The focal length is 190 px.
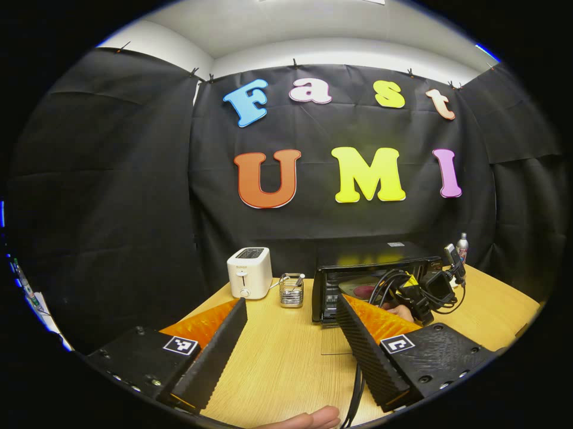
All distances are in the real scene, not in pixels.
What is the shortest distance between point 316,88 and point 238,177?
67.6 centimetres

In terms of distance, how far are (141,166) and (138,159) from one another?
1.42 inches

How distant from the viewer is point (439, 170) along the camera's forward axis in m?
0.68

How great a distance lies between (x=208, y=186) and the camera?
0.82 m

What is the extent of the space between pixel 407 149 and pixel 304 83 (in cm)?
65.9

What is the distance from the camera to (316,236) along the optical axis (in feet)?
2.60

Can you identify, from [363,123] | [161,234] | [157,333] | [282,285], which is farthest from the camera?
[363,123]

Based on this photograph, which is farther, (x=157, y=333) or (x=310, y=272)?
(x=310, y=272)

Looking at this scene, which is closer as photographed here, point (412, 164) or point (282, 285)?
point (282, 285)

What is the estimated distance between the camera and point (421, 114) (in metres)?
0.68

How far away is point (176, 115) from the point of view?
0.69 m

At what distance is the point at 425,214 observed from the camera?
0.70 meters

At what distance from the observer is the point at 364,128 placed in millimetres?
768

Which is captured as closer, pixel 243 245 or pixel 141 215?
pixel 141 215

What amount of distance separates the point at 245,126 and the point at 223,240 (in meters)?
0.64

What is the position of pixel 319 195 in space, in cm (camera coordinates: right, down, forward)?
(14.1, -9.1, 79.9)

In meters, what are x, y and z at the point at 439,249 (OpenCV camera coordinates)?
(0.748, 0.195, 0.701)

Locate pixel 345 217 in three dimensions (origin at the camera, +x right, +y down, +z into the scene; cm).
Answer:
(25.2, 1.2, 78.2)

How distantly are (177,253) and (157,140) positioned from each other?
56.4cm

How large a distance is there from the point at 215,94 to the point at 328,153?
0.75 m

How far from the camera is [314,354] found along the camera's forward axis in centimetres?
30.0

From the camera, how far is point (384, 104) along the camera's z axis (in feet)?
2.41

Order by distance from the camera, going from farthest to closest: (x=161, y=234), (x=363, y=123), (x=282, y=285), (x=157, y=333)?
(x=363, y=123) → (x=161, y=234) → (x=282, y=285) → (x=157, y=333)
